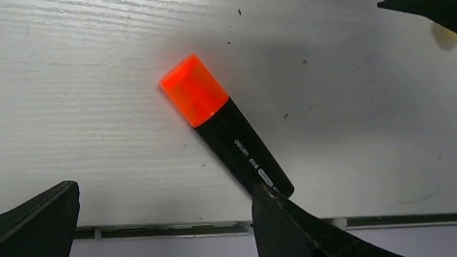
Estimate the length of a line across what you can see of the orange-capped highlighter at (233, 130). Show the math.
Real size ≈ 2.6 cm
Edges: (211, 148), (246, 120)
Size in pixels = √((246 - 211)² + (148 - 120)²) = 45 px
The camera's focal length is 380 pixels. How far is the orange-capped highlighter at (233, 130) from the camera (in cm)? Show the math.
Depth = focal length × real size / size in pixels = 380 × 2.6 / 45 = 22.0 cm
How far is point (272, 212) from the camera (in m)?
0.116
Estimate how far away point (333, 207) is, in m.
0.253
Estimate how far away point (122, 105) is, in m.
0.216
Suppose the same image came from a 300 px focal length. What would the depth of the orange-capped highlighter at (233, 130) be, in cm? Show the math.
Depth = focal length × real size / size in pixels = 300 × 2.6 / 45 = 17.3 cm
